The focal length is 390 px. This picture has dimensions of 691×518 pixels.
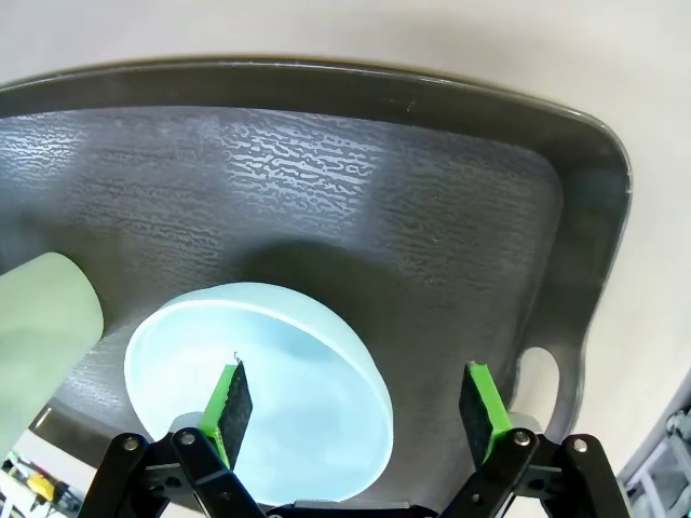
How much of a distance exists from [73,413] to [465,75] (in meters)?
0.360

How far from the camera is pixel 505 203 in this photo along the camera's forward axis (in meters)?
0.150

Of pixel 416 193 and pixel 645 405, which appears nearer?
pixel 416 193

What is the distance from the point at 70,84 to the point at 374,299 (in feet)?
0.560

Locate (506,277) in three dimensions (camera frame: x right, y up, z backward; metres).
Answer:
(0.068, -0.005, -0.162)

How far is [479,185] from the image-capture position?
14.8 centimetres

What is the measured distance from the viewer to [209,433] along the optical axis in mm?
97

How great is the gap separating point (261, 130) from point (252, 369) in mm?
98

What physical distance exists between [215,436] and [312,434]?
0.072 meters

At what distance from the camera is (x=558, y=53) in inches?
4.84

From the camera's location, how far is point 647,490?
126.8 cm

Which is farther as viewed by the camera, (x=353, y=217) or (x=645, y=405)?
(x=645, y=405)

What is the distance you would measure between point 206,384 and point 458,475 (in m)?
0.164

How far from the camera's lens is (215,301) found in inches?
4.74

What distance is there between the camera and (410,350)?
18.2cm

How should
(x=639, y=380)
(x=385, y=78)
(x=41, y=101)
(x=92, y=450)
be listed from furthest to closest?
(x=92, y=450) → (x=639, y=380) → (x=41, y=101) → (x=385, y=78)

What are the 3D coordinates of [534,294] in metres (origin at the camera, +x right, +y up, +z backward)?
(0.083, -0.012, -0.164)

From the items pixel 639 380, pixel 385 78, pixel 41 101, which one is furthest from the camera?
pixel 639 380

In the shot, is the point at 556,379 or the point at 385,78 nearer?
the point at 385,78

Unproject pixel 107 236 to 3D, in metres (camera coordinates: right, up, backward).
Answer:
(-0.126, 0.016, -0.176)

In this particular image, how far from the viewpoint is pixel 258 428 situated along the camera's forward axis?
163 millimetres

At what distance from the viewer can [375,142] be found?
146mm

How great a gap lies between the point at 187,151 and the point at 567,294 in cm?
17.3
